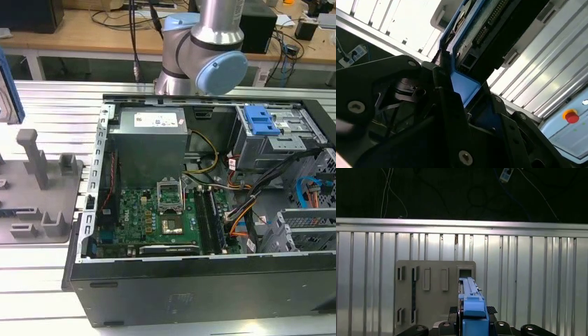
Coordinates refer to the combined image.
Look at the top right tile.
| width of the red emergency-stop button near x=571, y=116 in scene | 3 cm |
